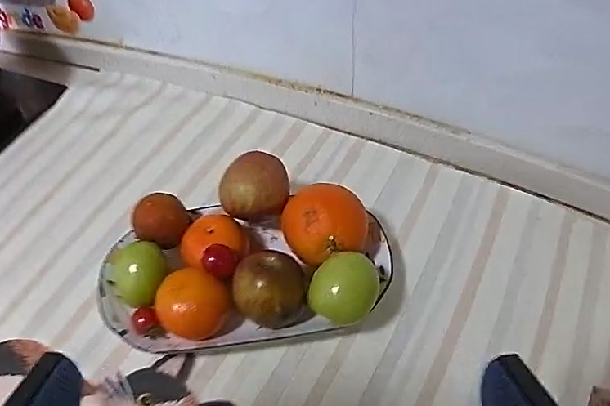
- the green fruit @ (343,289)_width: 0.055 m
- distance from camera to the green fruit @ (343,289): 0.397 m
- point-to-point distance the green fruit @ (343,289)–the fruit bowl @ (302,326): 0.061 m
